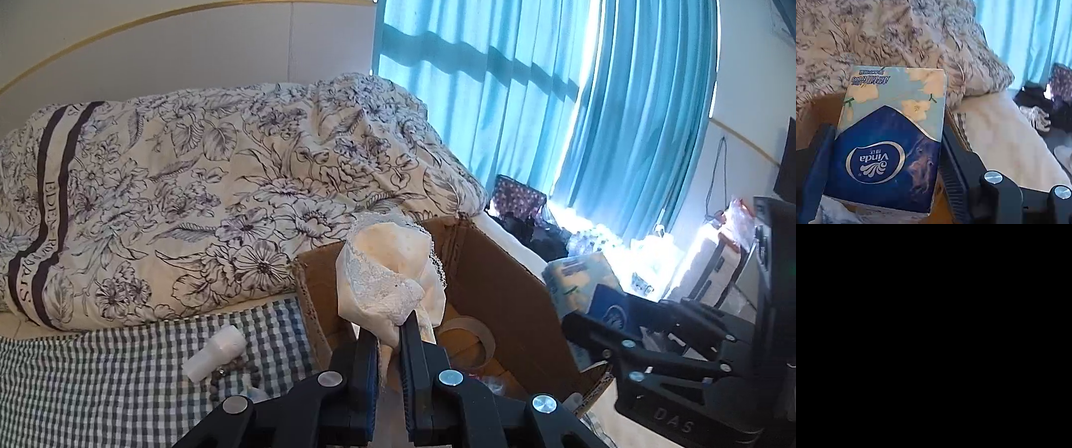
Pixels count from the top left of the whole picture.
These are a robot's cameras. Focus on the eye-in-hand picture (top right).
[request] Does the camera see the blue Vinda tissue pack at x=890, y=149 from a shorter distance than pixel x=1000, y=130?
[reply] Yep.
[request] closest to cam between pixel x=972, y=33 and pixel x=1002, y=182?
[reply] pixel x=1002, y=182
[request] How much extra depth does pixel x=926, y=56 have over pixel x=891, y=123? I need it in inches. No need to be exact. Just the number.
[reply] 19
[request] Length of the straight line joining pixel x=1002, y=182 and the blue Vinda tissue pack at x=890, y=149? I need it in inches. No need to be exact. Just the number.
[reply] 2
